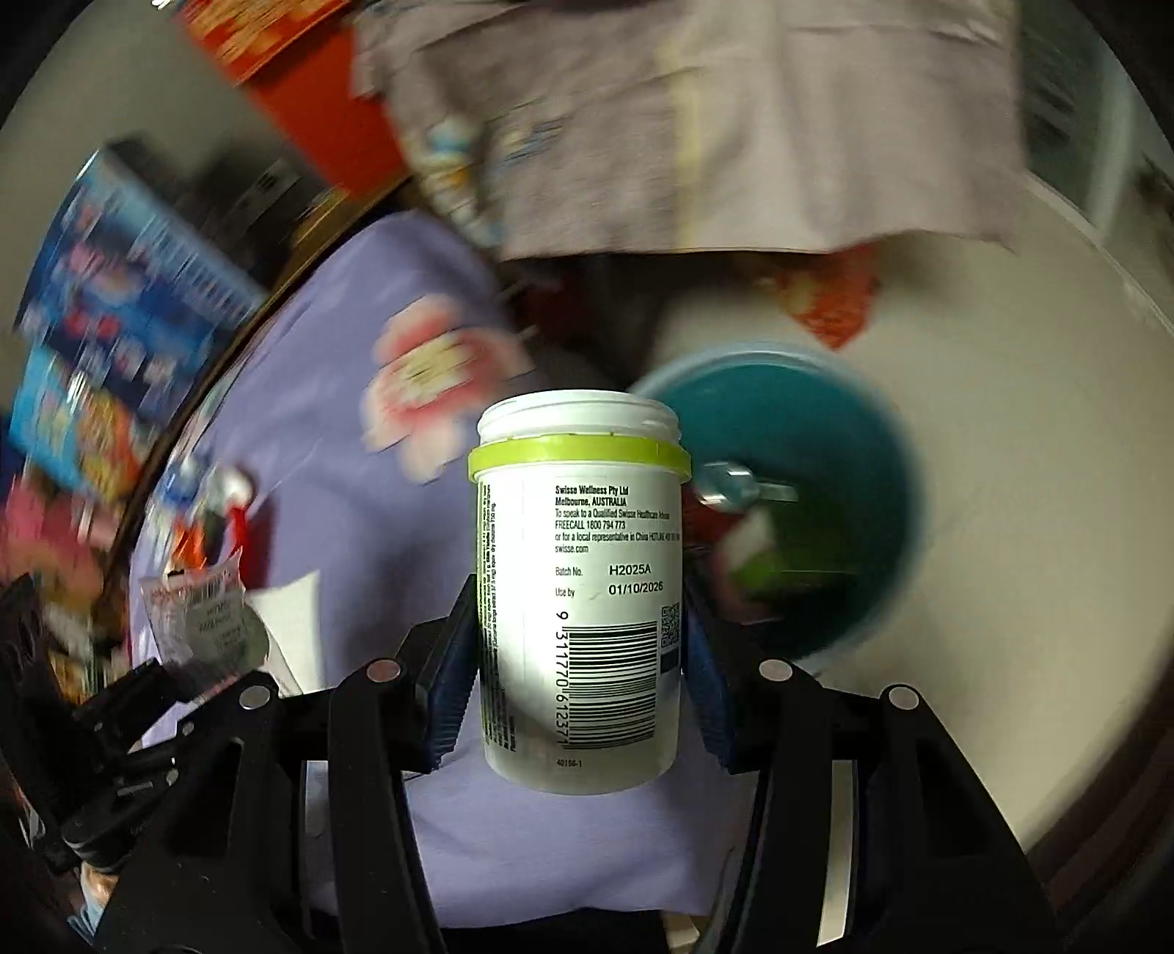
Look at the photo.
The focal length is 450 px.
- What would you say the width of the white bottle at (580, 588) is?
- About 4.6cm.
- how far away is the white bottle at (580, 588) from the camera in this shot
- About 8.6cm.
